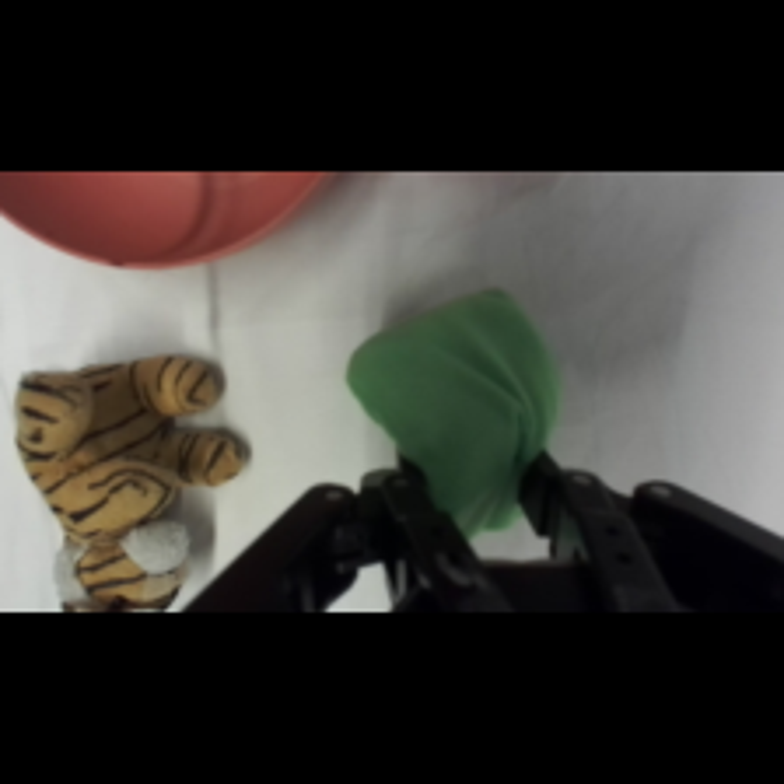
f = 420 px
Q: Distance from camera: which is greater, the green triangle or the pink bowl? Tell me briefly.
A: The pink bowl sits farther back.
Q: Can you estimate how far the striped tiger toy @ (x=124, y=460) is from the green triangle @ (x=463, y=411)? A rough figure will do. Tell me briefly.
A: Roughly 147 mm.
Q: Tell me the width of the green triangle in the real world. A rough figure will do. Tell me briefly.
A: Somewhere near 61 mm.
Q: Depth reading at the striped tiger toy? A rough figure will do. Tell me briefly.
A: It's roughly 182 mm from the lens.
